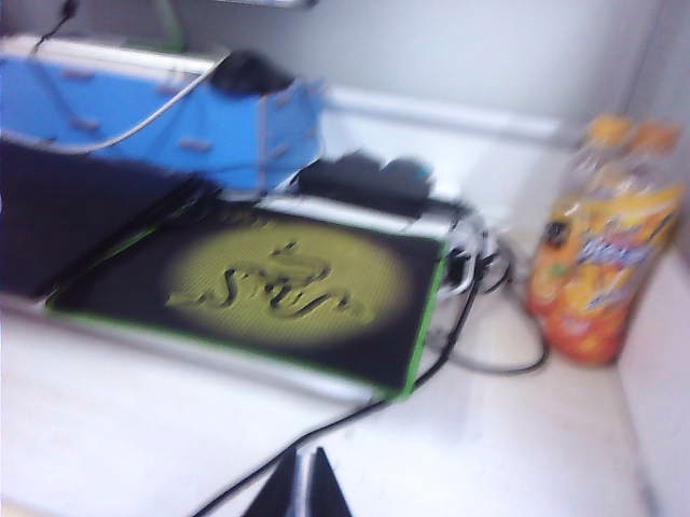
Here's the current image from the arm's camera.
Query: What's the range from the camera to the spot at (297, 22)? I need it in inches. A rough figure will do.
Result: 28
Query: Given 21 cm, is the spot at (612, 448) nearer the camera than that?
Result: No.
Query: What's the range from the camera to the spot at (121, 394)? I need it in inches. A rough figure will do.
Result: 15
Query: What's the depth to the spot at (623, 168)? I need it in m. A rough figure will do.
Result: 0.41
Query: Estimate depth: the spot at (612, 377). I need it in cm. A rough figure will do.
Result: 45
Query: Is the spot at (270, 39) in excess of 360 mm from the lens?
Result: Yes.
